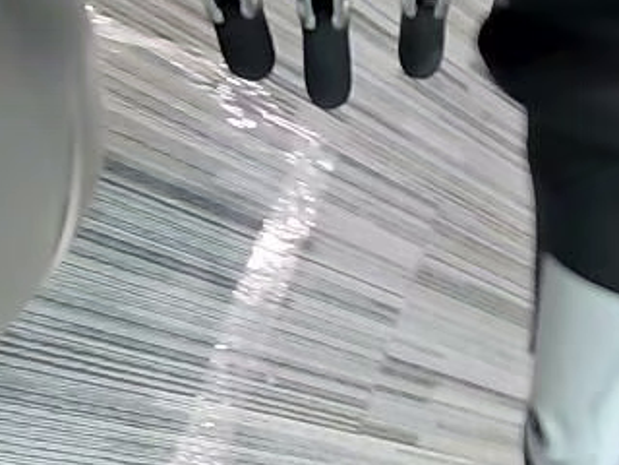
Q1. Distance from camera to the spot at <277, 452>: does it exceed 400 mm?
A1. yep

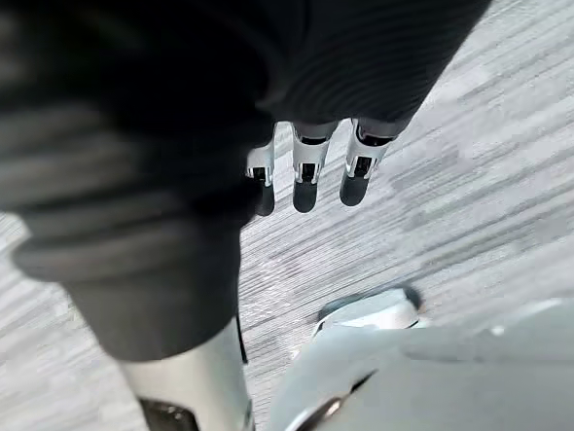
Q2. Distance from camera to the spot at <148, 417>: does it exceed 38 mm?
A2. yep

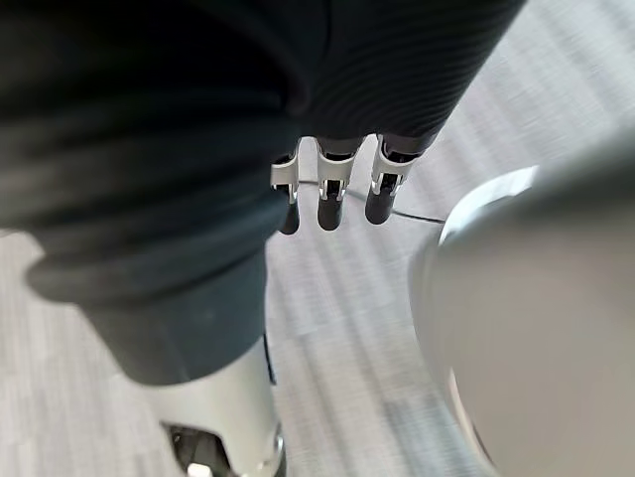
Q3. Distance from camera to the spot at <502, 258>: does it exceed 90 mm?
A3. yep

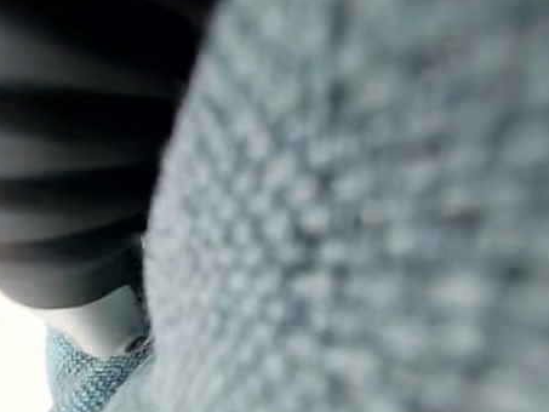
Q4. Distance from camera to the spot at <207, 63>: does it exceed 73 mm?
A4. nope

